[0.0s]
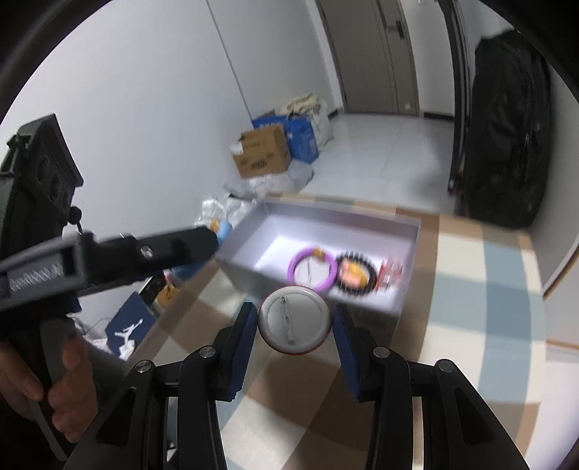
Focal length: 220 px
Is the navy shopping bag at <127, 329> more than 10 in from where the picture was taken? Yes.
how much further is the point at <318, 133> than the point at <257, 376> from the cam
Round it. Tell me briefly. About 46 in further away.
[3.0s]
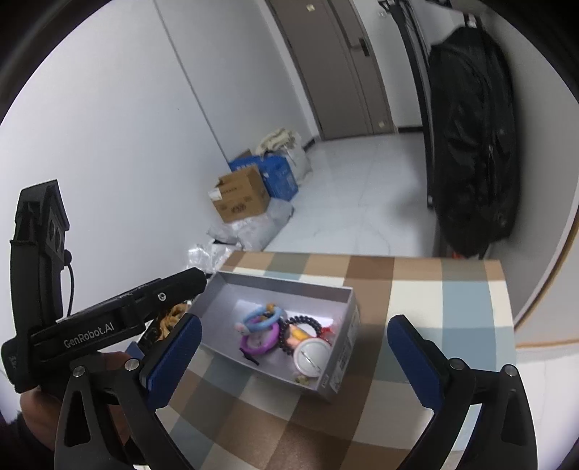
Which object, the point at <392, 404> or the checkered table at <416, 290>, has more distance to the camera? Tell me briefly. The checkered table at <416, 290> is the farther one.
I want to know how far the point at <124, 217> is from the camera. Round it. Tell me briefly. Estimated at 30 in.
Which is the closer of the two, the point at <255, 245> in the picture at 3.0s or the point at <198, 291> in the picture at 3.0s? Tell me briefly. The point at <198, 291> in the picture at 3.0s is nearer the lens.
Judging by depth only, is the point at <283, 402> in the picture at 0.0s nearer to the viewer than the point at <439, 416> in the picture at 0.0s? No.
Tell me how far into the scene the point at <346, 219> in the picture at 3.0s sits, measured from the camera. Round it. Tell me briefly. It's 43 in away.
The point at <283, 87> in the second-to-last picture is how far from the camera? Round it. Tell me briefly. The camera is 52 in from the point at <283, 87> in the second-to-last picture.
